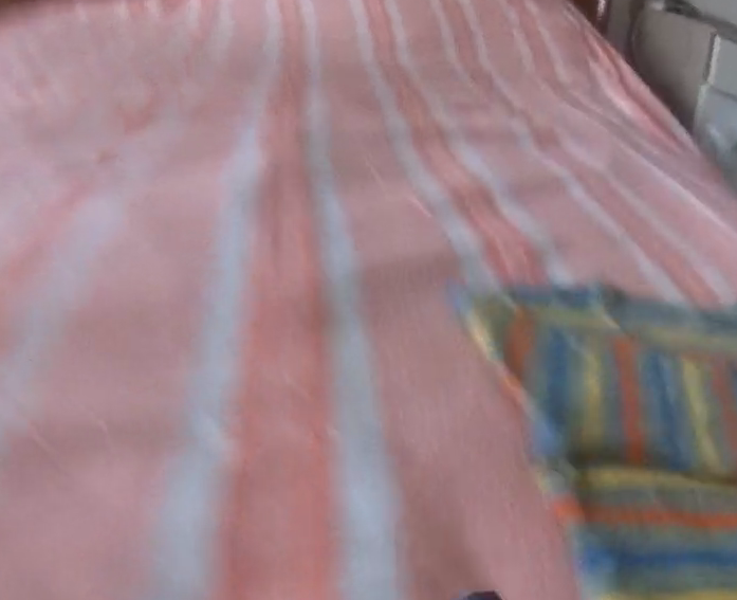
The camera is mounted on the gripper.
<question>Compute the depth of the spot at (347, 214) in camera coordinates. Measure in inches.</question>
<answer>It's about 22.0 in away.</answer>
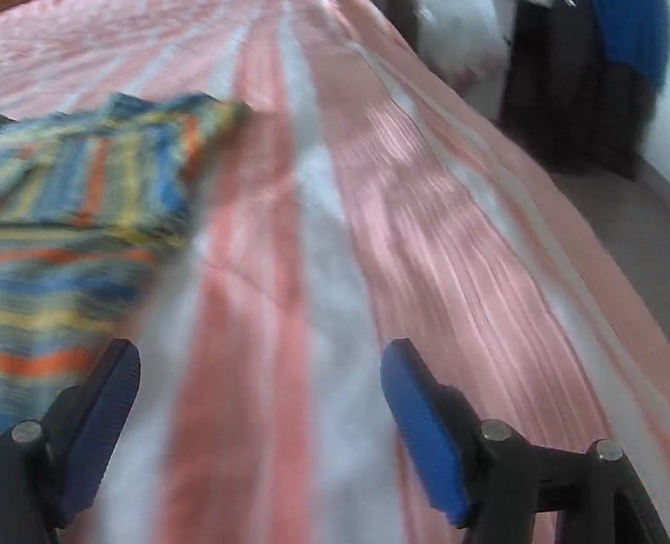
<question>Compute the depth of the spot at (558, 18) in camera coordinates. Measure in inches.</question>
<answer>It's about 51.2 in away.</answer>
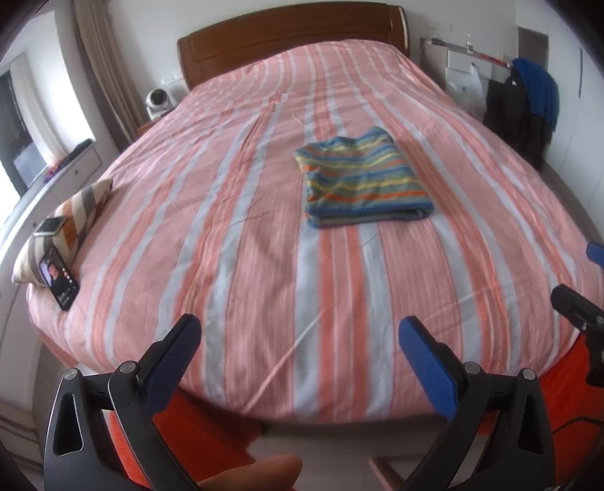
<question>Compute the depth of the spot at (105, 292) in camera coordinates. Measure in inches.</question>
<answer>It's about 11.6 in away.</answer>
